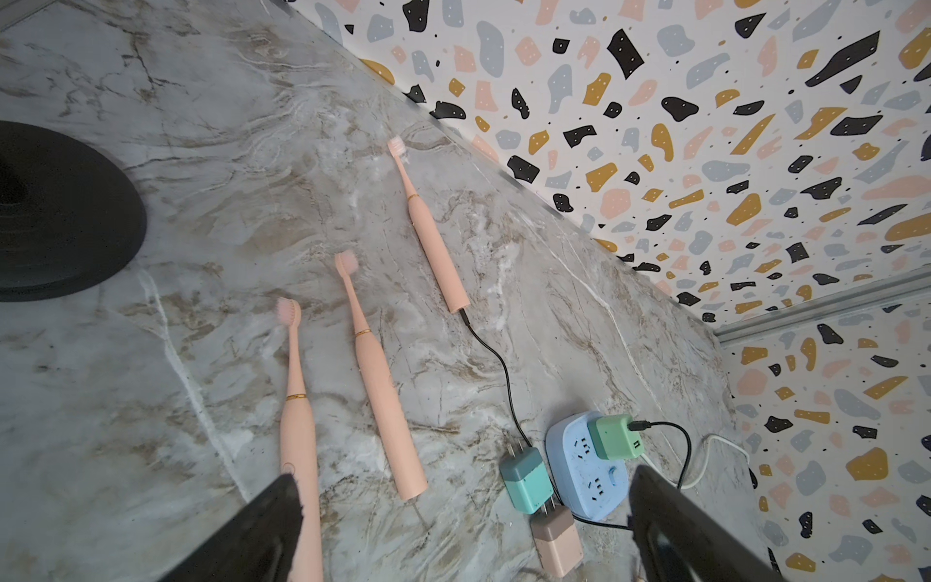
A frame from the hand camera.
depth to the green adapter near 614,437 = 35.7 centimetres
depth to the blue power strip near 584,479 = 35.6 centimetres
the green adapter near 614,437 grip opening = 4.7 centimetres
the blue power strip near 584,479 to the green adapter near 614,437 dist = 5.4 centimetres
